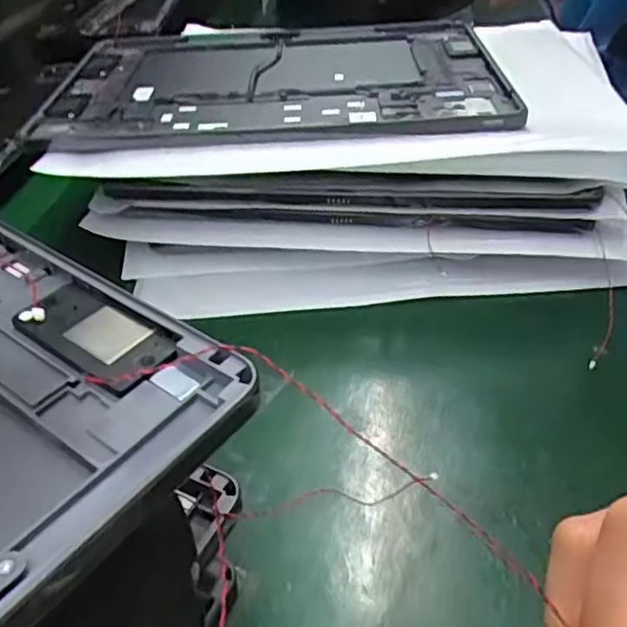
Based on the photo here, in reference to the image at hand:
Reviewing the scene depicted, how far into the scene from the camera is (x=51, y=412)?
0.435 feet

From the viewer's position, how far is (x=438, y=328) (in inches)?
12.98

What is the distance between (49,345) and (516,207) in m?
0.235

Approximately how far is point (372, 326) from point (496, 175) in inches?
3.79

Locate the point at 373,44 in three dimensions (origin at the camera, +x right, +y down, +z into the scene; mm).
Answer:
(42, -186, 440)

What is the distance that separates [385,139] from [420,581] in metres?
0.202

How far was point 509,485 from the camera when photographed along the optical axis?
9.40 inches

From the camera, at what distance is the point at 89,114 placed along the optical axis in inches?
13.48

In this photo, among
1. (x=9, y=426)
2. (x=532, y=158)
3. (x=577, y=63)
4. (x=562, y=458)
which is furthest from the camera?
(x=577, y=63)

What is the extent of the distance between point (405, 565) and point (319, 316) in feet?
0.462

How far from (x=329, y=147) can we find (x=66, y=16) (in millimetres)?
496

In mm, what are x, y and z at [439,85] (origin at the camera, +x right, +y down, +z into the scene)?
(70, -127, 354)

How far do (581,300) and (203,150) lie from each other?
20.6 centimetres

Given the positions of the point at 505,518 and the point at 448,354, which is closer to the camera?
the point at 505,518

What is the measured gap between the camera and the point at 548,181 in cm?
30.8

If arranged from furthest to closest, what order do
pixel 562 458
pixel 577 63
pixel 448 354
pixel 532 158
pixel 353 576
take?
pixel 577 63
pixel 448 354
pixel 532 158
pixel 562 458
pixel 353 576

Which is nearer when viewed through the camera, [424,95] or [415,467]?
[415,467]

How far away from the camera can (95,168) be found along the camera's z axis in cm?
30.7

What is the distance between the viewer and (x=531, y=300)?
12.83 inches

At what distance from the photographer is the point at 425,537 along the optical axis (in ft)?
0.731

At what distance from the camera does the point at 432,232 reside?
1.060 feet

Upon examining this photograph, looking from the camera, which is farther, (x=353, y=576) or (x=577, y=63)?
(x=577, y=63)

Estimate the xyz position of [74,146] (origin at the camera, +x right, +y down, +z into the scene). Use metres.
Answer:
(-0.120, -0.084, 0.319)
